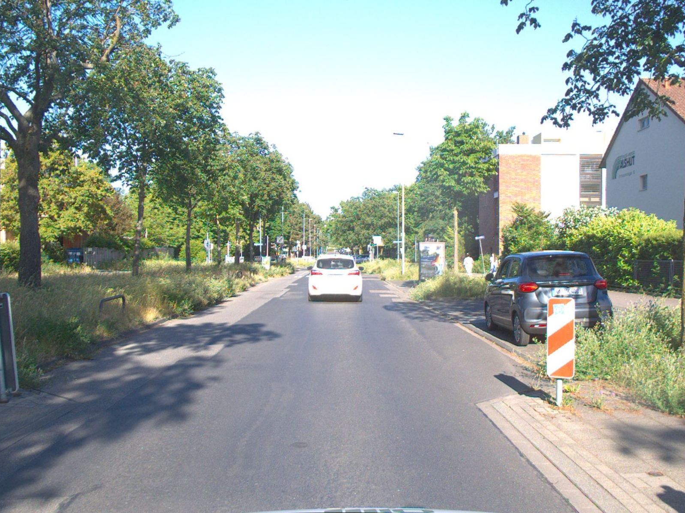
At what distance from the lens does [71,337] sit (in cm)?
1078

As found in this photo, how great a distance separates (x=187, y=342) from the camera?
12.4 metres

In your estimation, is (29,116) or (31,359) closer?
(31,359)

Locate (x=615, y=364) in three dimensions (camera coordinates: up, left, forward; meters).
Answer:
(-1.27, -3.39, 8.59)

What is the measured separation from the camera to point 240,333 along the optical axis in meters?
13.5

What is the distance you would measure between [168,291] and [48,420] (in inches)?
435

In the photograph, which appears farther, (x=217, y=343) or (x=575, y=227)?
(x=575, y=227)

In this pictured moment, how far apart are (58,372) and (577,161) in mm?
55042

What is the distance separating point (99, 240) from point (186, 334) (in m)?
36.8

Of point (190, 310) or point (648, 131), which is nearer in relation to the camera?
point (190, 310)

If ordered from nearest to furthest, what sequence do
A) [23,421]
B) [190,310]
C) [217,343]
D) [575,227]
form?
[23,421], [217,343], [190,310], [575,227]

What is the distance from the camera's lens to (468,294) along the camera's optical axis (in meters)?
23.1

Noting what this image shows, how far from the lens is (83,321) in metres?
10.9

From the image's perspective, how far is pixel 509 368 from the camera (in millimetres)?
9655

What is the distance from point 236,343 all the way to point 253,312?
6739 mm

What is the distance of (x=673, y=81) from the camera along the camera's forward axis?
34.8ft

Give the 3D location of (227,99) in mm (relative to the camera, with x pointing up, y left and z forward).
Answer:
(5323, 4097, 24529)

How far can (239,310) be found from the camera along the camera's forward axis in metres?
19.7

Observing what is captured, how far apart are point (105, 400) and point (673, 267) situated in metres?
18.1

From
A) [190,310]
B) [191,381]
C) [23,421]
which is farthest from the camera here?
[190,310]

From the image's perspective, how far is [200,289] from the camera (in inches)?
825

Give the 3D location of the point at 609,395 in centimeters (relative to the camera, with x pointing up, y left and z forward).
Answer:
(-132, -265, 689)

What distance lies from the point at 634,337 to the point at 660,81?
428cm
